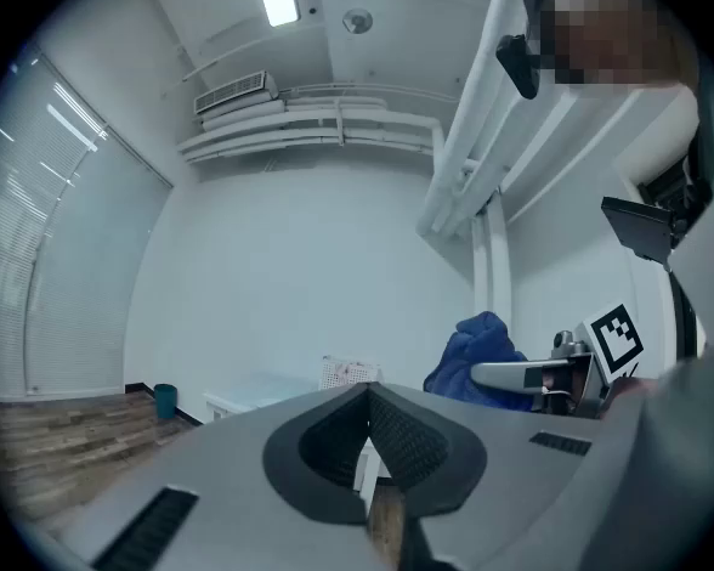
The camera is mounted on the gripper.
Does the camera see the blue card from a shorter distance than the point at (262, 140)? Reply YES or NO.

not in view

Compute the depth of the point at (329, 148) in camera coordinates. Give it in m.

1.70

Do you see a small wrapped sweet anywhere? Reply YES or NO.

NO

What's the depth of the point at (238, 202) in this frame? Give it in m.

1.61

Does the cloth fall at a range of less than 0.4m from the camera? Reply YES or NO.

YES

